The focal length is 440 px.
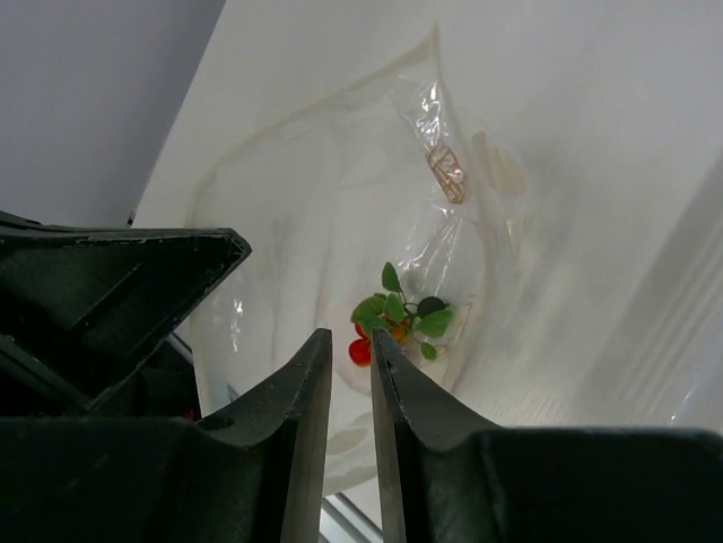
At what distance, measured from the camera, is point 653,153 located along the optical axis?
0.32 metres

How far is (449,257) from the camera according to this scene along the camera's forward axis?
382 millimetres

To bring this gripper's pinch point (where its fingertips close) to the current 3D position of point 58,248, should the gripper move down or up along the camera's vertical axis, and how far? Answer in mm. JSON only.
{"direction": "up", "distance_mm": 30}

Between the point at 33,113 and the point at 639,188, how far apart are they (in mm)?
668

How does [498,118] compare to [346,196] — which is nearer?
[498,118]

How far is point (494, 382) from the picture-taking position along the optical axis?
1.148ft

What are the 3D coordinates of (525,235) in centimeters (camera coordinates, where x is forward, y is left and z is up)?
(35.2, -13.1, 3.1)

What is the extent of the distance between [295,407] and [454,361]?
0.30 metres

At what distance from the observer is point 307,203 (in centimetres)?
46.9

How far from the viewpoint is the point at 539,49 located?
1.203 feet

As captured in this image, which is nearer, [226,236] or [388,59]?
[226,236]

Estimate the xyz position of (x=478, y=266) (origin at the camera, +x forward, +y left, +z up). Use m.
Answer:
(0.368, -0.097, 0.007)

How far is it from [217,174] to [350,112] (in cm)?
19.7

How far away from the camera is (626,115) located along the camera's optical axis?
1.073 feet

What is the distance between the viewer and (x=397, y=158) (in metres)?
0.42

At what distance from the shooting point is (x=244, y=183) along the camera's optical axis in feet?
1.71

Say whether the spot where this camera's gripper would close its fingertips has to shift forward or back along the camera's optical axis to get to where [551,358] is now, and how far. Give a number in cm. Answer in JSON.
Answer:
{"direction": "forward", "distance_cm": 18.2}

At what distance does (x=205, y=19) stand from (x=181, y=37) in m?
0.05

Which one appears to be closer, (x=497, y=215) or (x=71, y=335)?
(x=71, y=335)

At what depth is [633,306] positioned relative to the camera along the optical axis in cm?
30.9

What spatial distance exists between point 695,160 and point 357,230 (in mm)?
271

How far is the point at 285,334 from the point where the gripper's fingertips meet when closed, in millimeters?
326

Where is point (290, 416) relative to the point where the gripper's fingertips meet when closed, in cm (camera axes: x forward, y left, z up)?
(-7.2, 0.9, -0.4)

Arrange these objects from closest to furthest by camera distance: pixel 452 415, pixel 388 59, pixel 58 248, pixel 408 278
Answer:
1. pixel 452 415
2. pixel 58 248
3. pixel 408 278
4. pixel 388 59

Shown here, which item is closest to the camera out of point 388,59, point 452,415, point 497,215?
point 452,415

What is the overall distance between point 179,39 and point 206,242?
1.963 ft

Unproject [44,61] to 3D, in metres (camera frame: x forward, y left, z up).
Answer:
(0.533, 0.386, 0.260)
